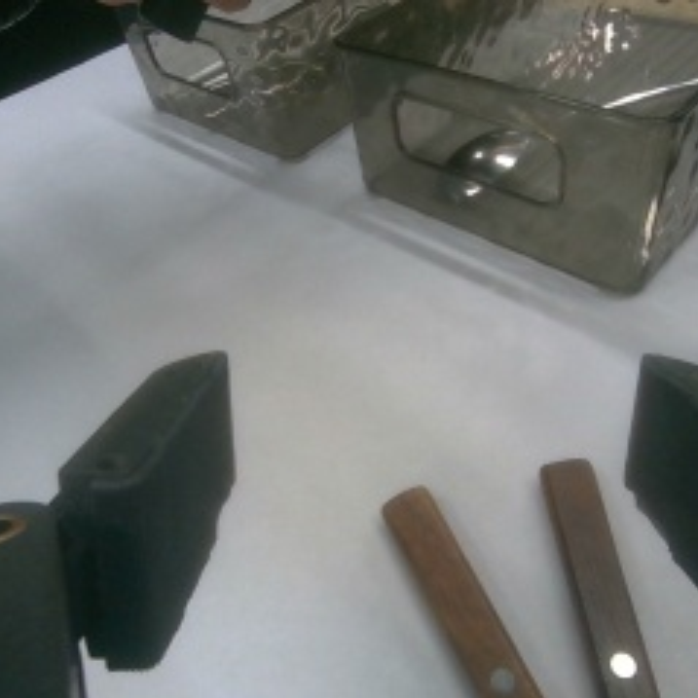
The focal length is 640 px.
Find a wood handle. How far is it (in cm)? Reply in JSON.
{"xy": [465, 614], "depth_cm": 16.9}
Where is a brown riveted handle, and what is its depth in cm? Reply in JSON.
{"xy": [568, 480], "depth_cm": 19.2}
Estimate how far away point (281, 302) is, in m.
0.281
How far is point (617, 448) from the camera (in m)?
0.208
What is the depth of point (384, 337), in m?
0.257
